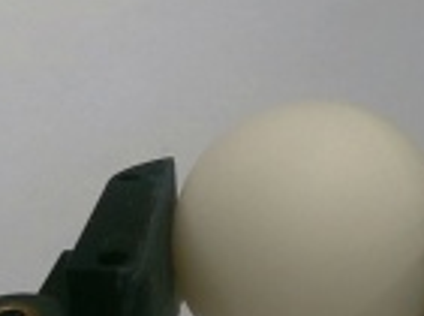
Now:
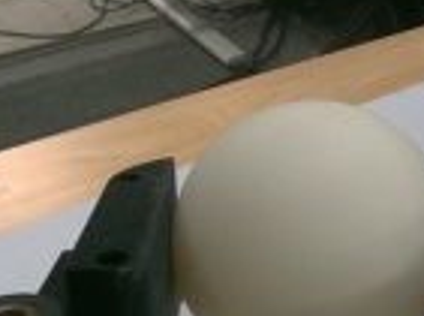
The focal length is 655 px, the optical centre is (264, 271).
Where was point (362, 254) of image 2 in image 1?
moved
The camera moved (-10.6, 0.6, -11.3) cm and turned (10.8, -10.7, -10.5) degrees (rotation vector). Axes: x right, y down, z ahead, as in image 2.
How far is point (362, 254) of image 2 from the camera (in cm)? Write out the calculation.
Same point in image 1: it moved, so can't triangulate
Depth ~ 9.7 cm
